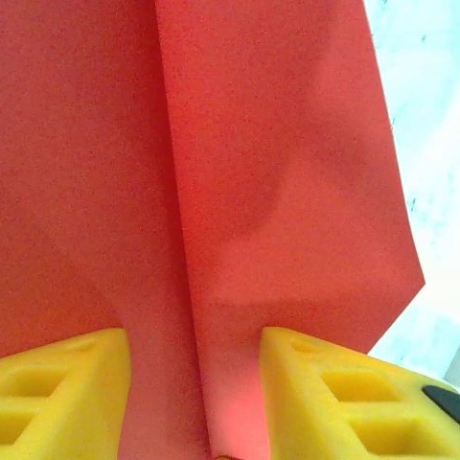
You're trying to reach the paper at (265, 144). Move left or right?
That's right.

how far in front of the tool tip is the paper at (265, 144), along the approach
About 1.5 cm along the axis.

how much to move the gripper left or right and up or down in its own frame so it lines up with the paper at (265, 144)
Shift 1.6 cm right and 4.8 cm up.

